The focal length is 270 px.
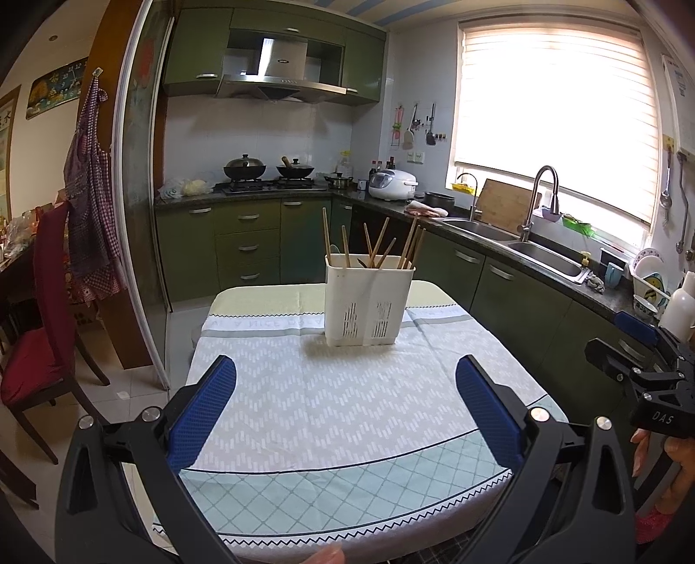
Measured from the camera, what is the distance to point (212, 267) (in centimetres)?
169.8

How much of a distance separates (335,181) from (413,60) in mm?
1311

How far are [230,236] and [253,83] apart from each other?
1111 millimetres

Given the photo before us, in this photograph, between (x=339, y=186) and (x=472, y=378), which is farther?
(x=339, y=186)

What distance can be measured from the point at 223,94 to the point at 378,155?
1.402m

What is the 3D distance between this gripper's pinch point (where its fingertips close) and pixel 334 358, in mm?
334

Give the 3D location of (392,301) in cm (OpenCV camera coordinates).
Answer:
(8.0, 2.9, 44.6)

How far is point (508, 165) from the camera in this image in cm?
128.9

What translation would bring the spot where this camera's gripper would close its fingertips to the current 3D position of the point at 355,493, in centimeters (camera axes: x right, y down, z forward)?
(1.1, 20.3, 10.3)

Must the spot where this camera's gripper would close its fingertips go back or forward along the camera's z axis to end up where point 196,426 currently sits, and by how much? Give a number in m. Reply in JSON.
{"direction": "back", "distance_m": 0.059}

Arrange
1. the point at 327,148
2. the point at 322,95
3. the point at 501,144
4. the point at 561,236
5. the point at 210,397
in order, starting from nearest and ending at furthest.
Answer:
the point at 210,397 < the point at 561,236 < the point at 501,144 < the point at 322,95 < the point at 327,148

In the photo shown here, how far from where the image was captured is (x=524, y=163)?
3.906 feet

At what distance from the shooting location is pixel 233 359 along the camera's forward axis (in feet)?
1.369

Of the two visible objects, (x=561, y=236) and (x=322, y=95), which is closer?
(x=561, y=236)

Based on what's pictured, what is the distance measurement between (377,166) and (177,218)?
1.596 m

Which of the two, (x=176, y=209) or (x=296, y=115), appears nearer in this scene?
(x=176, y=209)

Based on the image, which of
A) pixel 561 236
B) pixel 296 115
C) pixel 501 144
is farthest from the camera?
pixel 296 115

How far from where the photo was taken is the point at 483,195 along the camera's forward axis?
142.5 centimetres

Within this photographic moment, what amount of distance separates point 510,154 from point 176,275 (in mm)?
2309

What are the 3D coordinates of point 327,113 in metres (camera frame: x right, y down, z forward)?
(-0.164, -1.591, 2.130)

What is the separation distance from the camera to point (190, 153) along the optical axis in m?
1.686

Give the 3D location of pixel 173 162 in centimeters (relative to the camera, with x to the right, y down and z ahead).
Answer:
(-136.2, -97.2, 164.1)

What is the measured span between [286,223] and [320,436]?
5.598ft

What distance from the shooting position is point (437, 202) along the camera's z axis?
57.33 inches

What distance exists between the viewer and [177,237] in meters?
1.470

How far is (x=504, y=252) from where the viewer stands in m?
0.895

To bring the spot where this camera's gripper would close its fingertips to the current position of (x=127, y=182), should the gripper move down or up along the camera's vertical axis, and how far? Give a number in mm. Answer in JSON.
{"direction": "up", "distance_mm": 476}
